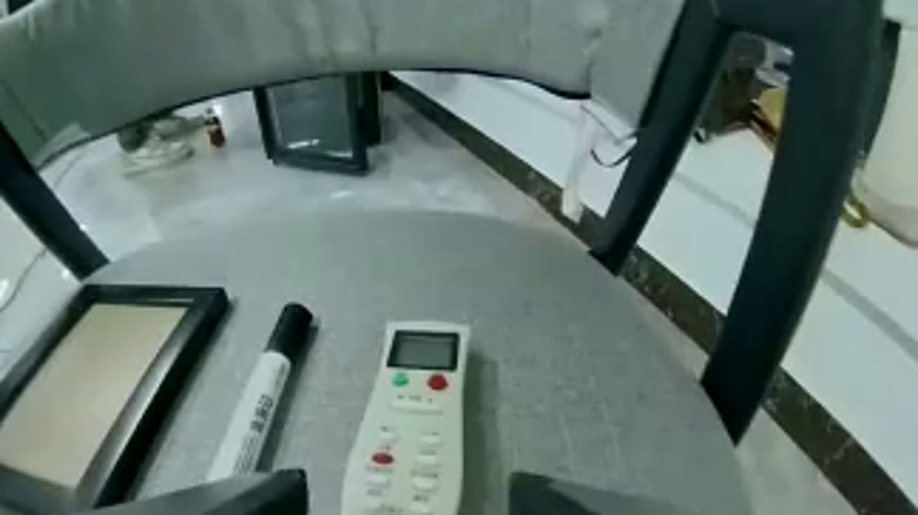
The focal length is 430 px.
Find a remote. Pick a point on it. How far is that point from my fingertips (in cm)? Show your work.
Where the fingertips would meet: pixel (384, 462), depth ≈ 10.7 cm
Remote: pixel (399, 502), depth ≈ 13.6 cm
Ahead = object depth - fingertip depth = 13.6 - 10.7 = 2.9 cm
Right of the fingertips ≈ 0.3 cm
Down from the fingertips ≈ 3.0 cm
Distance = sqrt(ahead^2 + right^2 + down^2) = sqrt(2.9^2 + 0.3^2 + 3.0^2) = 4.2 cm
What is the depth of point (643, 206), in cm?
27.6
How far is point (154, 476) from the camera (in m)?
0.16
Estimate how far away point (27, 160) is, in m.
0.26
